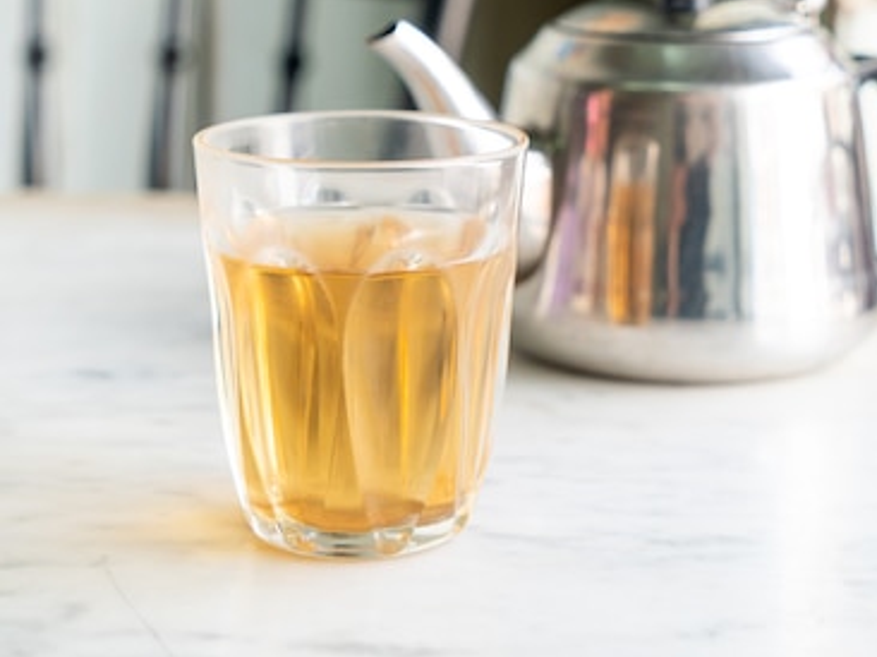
- Figure out whether the glass rim at pixel <358, 166> or the teapot lid at pixel <708, 1> is nearer the camera.
- the glass rim
- Is the stainless steel teapot at pixel <698, 173> farther from the camera than the glass of tea at pixel <358, 317>, or is it the other way around?
- the stainless steel teapot
- What's the camera's distance to the surface at <22, 353>? Roughly is fine. Spell it out.
- eighty-seven centimetres
- Along the viewing direction, how far away is the teapot spout at pixel <473, 106>? Roughly is fine. Spell it out.
- eighty-four centimetres
- Tell me the distance between the camera and the surface at <569, 384>. Roughly is fine. Spell it out.
- eighty-four centimetres
- Find the real distance, not the image one, between the glass of tea at pixel <358, 317> and the teapot spout at pixel <473, 106>. Roughly is fine. Spell it out.
- fourteen centimetres
- Depth of the surface at <559, 135> from the viewer? Roughly is fine. Spell it out.
- eighty-five centimetres
- From the camera, how far is the surface at <753, 291>? Roughly is fine. Spell it out.
- eighty-two centimetres
